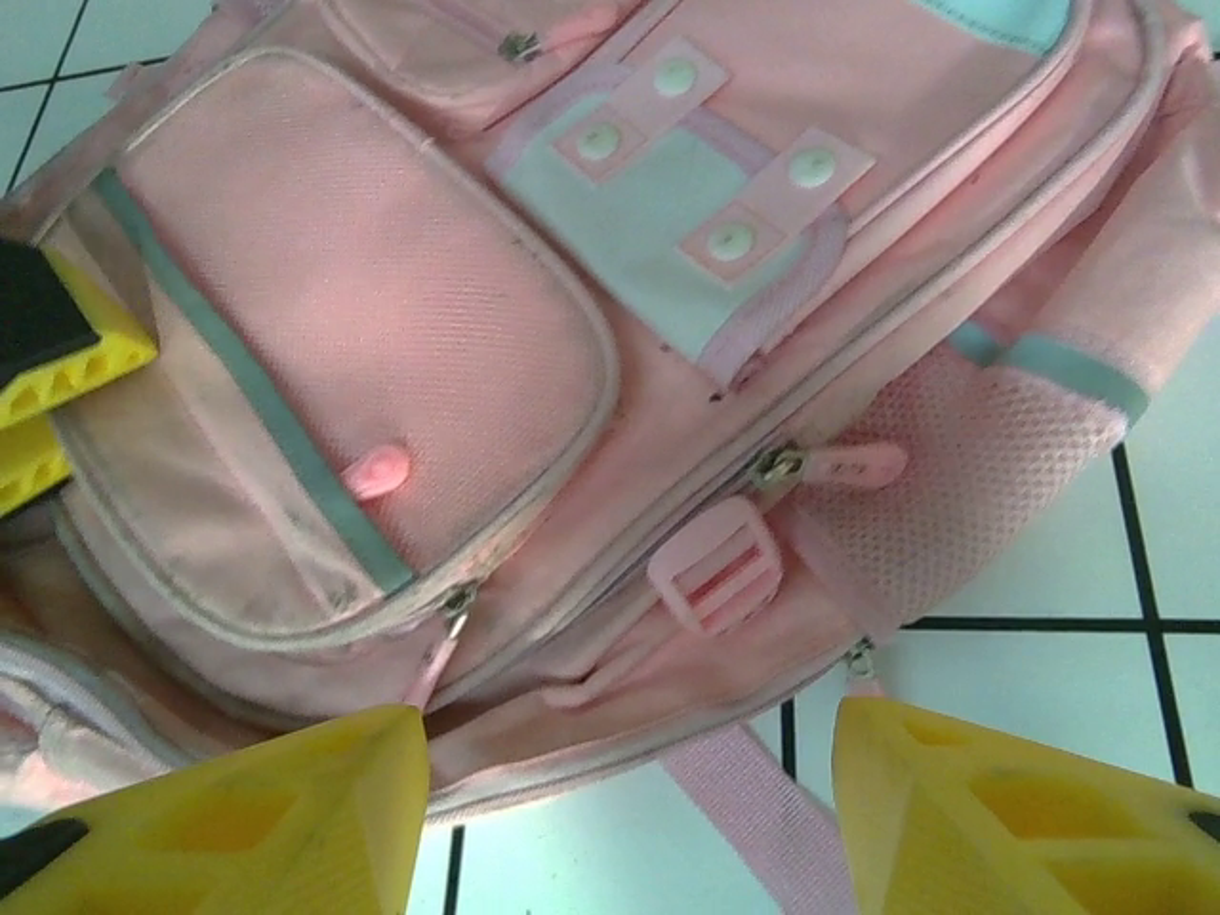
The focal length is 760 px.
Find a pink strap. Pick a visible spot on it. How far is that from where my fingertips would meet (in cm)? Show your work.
Where the fingertips would meet: at (626, 743), depth: about 9.3 cm
Pink strap: at (753, 820), depth: about 21.2 cm
Forward = object depth - fingertip depth = 21.2 - 9.3 = 11.9 cm
Right of the fingertips: about 3.9 cm
Down from the fingertips: about 6.6 cm
Distance = sqrt(forward^2 + right^2 + down^2) = sqrt(11.9^2 + 3.9^2 + 6.6^2) = 14.2 cm
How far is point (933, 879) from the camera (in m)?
0.065
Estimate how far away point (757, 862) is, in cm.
20.8
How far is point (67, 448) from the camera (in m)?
0.232
